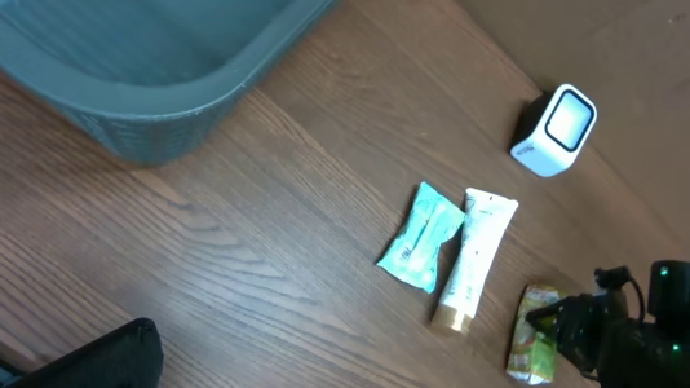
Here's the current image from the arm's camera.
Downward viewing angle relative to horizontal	65°
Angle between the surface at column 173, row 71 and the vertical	90°
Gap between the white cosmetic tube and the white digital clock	89 mm
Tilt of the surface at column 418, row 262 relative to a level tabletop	11°
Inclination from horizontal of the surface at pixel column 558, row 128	18°
